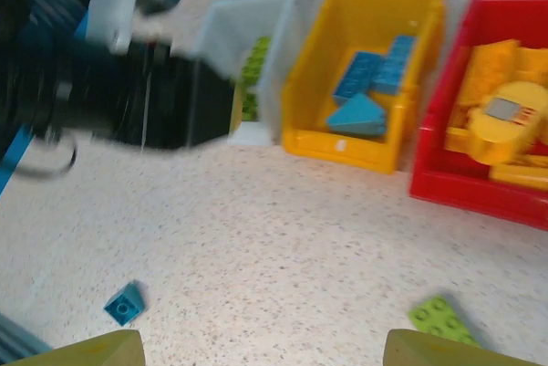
Q1. Would lifting the small blue brick seen at (125, 306) straight up in the picture leave it on the left side of the image?
A1. yes

Q2. Would a rule saying the gripper must be to the right of the small blue brick seen at (125, 306), in the camera's view, be satisfied?
A2. yes

